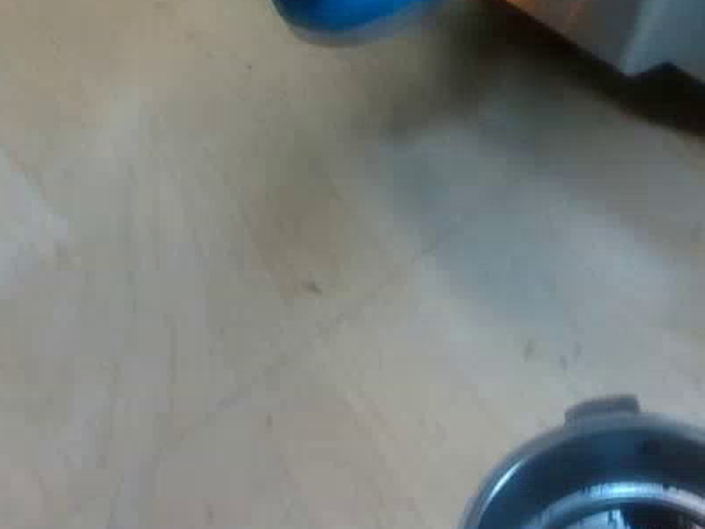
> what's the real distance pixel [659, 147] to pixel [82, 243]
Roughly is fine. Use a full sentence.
As the crow flies, pixel [659, 147] to pixel [82, 243] is 16 cm.
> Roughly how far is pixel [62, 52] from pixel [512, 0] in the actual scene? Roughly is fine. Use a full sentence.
A straight line from pixel [62, 52] to pixel [512, 0] would be 15 cm long.
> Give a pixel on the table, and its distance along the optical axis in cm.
[98, 259], 30 cm
